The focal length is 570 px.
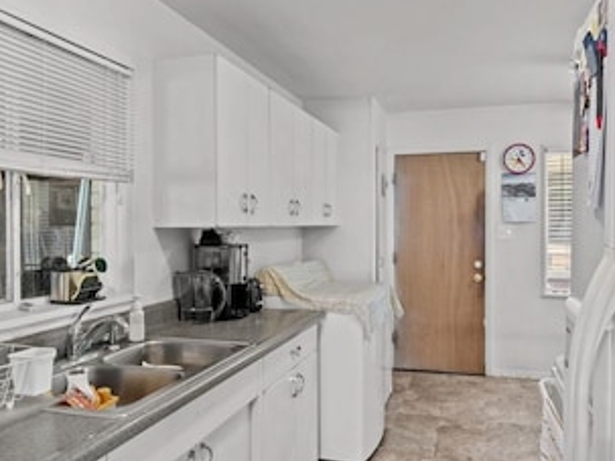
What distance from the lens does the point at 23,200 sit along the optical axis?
6.59 ft

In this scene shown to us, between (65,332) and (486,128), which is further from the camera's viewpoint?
(486,128)

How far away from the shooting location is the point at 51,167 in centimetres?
203

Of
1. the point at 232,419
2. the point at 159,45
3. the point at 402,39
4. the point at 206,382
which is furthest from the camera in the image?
the point at 402,39

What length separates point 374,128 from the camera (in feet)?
15.2

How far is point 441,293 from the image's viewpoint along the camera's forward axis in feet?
17.3

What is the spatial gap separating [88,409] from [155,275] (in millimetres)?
1155

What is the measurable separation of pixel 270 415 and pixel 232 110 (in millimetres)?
1383

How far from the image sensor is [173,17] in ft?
9.14

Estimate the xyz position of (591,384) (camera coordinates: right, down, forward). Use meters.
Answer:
(0.50, 0.27, 1.01)

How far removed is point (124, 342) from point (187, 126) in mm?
970

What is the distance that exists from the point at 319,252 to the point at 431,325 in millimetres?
1439

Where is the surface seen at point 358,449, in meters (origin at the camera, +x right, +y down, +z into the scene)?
(0.28, 1.23, 3.21)

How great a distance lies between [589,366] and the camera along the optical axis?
3.09 ft

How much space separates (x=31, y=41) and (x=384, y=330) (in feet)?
8.89

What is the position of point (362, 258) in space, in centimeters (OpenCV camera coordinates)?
(43, 22, 454)

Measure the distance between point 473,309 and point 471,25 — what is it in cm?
291

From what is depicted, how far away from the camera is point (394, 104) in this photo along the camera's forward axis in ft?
16.3

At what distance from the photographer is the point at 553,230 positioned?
4.95 metres

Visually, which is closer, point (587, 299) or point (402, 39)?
point (587, 299)

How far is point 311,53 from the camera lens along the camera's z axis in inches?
136

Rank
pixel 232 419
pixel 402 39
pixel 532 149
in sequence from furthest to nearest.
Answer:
pixel 532 149, pixel 402 39, pixel 232 419

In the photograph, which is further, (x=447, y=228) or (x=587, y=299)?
(x=447, y=228)
